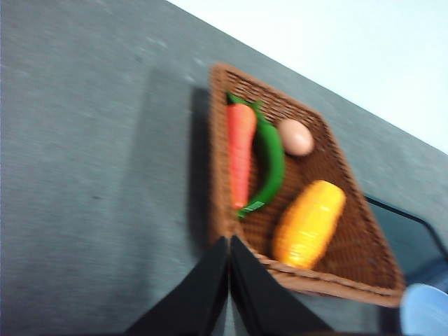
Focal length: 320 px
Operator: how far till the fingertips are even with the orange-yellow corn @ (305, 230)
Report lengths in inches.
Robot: 5.8 in
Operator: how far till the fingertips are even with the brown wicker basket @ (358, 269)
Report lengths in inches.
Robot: 6.2 in
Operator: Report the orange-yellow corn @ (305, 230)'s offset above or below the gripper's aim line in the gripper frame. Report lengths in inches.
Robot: 3.3 in down
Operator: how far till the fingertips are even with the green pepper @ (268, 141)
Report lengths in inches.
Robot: 10.6 in
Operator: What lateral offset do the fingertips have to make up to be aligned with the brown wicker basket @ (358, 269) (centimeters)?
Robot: 12.8 cm right
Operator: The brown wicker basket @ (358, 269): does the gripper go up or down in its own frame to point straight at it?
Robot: Down
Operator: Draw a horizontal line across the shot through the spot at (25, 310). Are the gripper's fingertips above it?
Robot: Yes
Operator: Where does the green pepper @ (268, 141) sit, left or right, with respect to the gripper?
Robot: Right
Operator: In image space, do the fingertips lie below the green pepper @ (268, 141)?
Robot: Yes
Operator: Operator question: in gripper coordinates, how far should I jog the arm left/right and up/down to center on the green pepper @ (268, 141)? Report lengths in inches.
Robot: 1.8 in right and 1.4 in down
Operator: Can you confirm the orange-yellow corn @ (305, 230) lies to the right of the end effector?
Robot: Yes
